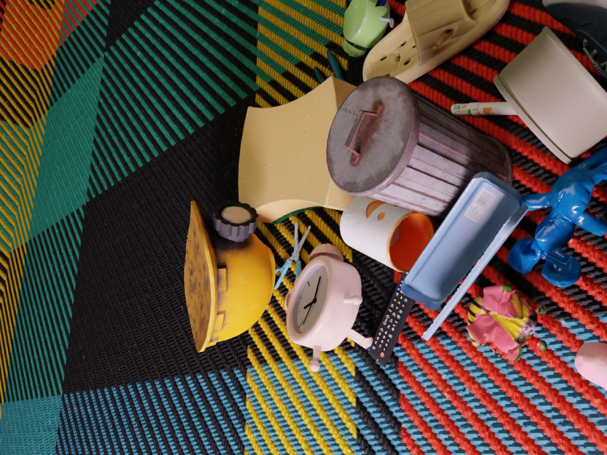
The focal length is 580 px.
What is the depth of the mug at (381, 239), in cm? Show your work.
Edge pixels: (344, 208), (423, 249)
Physical size ~ 11.9 cm
Size in the image = sqrt((423 - 344)**2 + (249 - 208)**2) = 89 px
Depth = focal length * physical size / size in the image = 580 * 11.9 / 89 = 77.6 cm
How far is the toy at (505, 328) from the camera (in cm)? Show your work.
Edge pixels: (470, 303), (532, 335)
Physical size ~ 7.8 cm
Size in the image = sqrt((532 - 470)**2 + (335 - 303)**2) = 70 px
Depth = focal length * physical size / size in the image = 580 * 7.8 / 70 = 64.6 cm
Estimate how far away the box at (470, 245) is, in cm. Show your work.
Edge pixels: (523, 204), (423, 338)
Physical size ~ 18.9 cm
Size in the image = sqrt((523 - 423)**2 + (338 - 204)**2) = 167 px
Depth = focal length * physical size / size in the image = 580 * 18.9 / 167 = 65.6 cm
